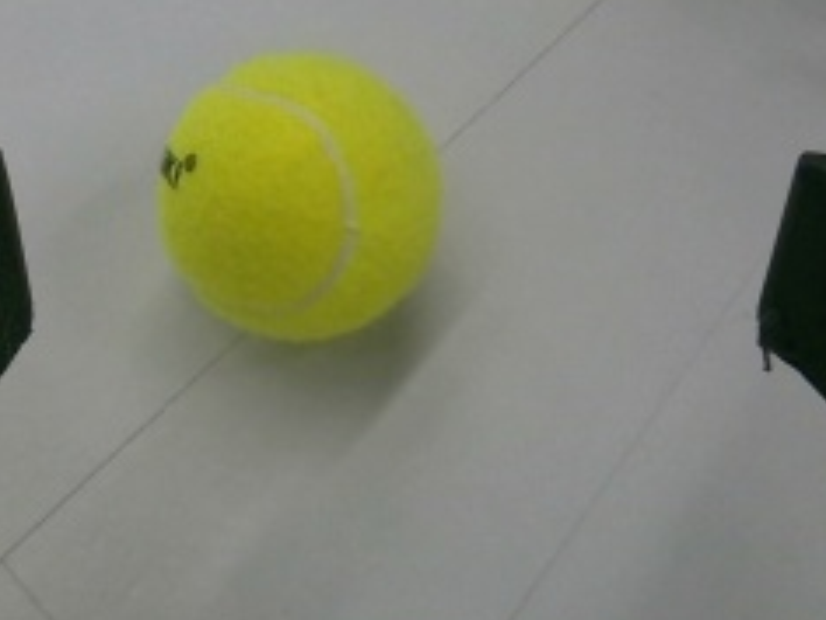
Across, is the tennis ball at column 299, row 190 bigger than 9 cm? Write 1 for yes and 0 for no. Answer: 0
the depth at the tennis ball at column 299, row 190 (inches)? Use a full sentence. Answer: The range from the camera to the tennis ball at column 299, row 190 is 5.9 in.
